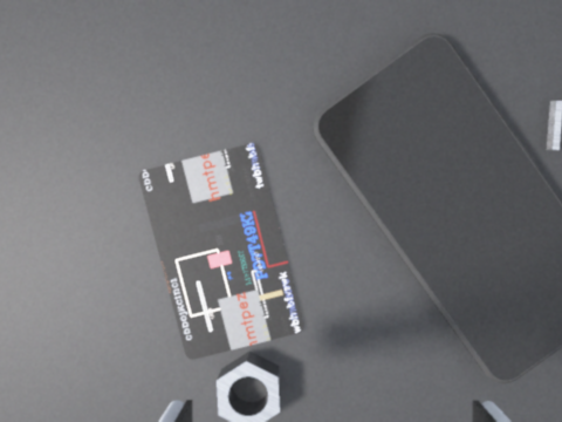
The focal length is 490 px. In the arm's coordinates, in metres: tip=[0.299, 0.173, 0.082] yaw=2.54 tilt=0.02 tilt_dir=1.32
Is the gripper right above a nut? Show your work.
Nut: pixel (241, 407)
Going straight down, the gripper lands at: (322, 354)
Offset right in the picture ~ -0.035 m
Offset up in the picture ~ -0.021 m
Picture right, in the arm's axes = (cos(yaw), sin(yaw)) = (cos(2.54), sin(2.54)) = (-0.824, 0.566)
Picture up, in the arm's axes = (-sin(yaw), cos(yaw)) = (-0.566, -0.824)
Move = offset right * picture right + offset up * picture up = -0.035 * (-0.824, 0.566) + (-0.021) * (-0.566, -0.824) = (0.041, -0.003) m
Goal = tip + move = (0.299, 0.173) + (0.041, -0.003) = (0.340, 0.170) m
Distance to move = sqrt(0.041**2 + (-0.003)**2) = 0.041 m
Lined up (within 0.02 m)? 0.041 >= 0.02, so no
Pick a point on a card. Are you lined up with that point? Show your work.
Card: pixel (221, 251)
Going straight down, the gripper lands at: (322, 354)
Offset right in the picture ~ -0.045 m
Offset up in the picture ~ 0.046 m
Picture right, in the arm's axes = (cos(yaw), sin(yaw)) = (cos(2.54), sin(2.54)) = (-0.824, 0.566)
Picture up, in the arm's axes = (-sin(yaw), cos(yaw)) = (-0.566, -0.824)
Move = offset right * picture right + offset up * picture up = -0.045 * (-0.824, 0.566) + 0.046 * (-0.566, -0.824) = (0.011, -0.063) m
Goal = tip + move = (0.299, 0.173) + (0.011, -0.063) = (0.310, 0.110) m
Distance to move = sqrt(0.011**2 + (-0.063)**2) = 0.064 m
Lined up (within 0.02 m)? 0.064 >= 0.02, so no
